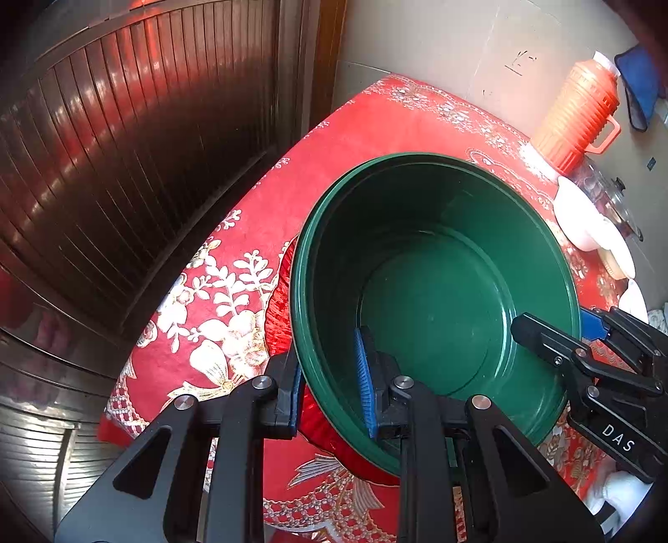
Query: distance from the spot at pixel 518,236 to the spot at pixel 171,346? Report lengths in inches. Answer in JSON.
Result: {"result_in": 10.3}
Query: Distance to the spot at pixel 156,165 exceeds distance to the spot at pixel 518,236 by how much? Report lengths in inches. Answer in JSON.
Result: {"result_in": 6.6}
Query: So how far away from us is the spot at pixel 171,346 in this picture? Report lengths in inches. Answer in JSON.
Result: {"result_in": 6.3}
Query: What distance is the spot at pixel 282,363 from the camera at? Report lengths in inches. Answer in JSON.
Result: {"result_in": 3.5}
Query: What's the depth of the spot at pixel 512,383 in this frame? Report lengths in inches. Answer in JSON.
Result: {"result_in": 5.1}
Query: Can you tell how far the spot at pixel 404,267 is from the camera? Report lengths in inches. Answer in JSON.
Result: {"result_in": 6.2}
Query: depth of the spot at pixel 534,284
Report lengths in inches. Answer in JSON.
Result: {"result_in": 5.5}
